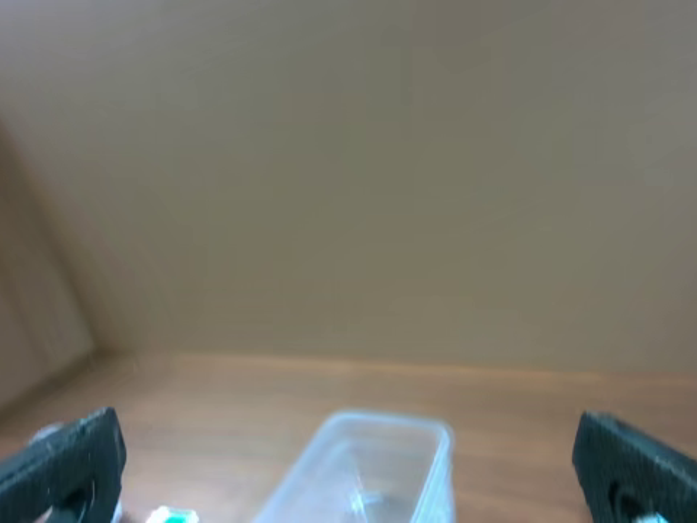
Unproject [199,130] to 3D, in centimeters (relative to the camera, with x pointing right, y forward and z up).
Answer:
(-22.2, 70.9, 19.7)

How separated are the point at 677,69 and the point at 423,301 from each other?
0.399 meters

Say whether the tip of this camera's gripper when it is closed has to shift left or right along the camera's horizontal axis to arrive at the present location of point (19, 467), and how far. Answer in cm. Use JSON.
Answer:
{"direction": "left", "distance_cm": 4.9}

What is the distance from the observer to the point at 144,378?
0.917 metres

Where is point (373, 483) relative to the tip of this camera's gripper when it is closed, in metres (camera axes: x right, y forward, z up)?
(0.025, 0.406, -0.202)

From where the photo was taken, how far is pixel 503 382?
25.61 inches

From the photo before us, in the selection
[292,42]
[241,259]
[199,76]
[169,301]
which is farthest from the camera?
[169,301]

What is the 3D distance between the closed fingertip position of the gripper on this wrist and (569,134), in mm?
511

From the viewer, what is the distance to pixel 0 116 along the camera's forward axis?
0.885 m

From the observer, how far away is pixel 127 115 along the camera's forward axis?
75.7 cm

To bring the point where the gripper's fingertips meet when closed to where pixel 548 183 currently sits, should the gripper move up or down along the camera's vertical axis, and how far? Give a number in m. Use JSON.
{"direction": "up", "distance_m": 0.125}

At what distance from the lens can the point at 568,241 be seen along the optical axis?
1.834ft

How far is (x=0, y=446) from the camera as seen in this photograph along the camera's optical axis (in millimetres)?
790

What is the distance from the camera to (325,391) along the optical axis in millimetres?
732

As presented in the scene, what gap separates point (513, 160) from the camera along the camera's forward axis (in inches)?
21.51

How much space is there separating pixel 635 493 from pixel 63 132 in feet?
3.196

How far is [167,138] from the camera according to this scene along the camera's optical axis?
74.2 centimetres

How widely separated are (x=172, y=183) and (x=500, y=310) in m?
0.549

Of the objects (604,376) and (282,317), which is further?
(282,317)

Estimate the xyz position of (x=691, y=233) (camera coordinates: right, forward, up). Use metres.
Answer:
(0.376, 0.501, 0.031)

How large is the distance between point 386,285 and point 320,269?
0.109 m

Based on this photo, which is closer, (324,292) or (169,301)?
(324,292)

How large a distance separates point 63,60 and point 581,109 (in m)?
0.774

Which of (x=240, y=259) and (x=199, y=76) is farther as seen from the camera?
(x=240, y=259)

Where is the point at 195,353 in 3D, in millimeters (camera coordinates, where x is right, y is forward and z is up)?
(-302, 938, -182)

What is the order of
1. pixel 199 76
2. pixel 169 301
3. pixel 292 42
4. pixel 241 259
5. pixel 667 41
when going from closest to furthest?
pixel 667 41
pixel 292 42
pixel 199 76
pixel 241 259
pixel 169 301

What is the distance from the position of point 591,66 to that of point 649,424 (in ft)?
1.308
